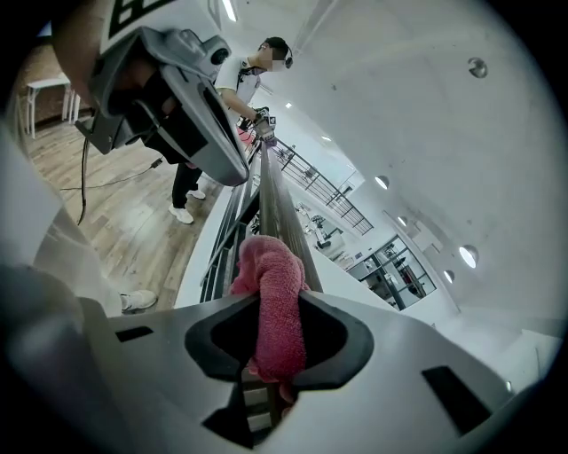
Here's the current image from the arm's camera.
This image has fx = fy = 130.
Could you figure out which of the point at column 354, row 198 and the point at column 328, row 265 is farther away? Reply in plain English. Of the point at column 354, row 198 and the point at column 328, row 265, the one sitting further away is the point at column 354, row 198.
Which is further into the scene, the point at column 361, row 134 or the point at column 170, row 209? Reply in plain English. Of the point at column 361, row 134 and the point at column 170, row 209, the one farther from the camera is the point at column 361, row 134.
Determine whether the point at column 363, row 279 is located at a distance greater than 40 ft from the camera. no
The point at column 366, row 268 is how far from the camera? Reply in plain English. Looking through the camera, the point at column 366, row 268 is about 22.8 ft away.
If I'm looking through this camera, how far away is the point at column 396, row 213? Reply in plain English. The depth of the point at column 396, row 213 is 20.2 ft.
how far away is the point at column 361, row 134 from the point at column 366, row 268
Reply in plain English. distance from the point at column 366, row 268 to the point at column 361, row 134 is roughly 22.6 ft
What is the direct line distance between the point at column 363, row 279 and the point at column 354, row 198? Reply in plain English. The point at column 363, row 279 and the point at column 354, row 198 sit about 15.3 ft from each other.
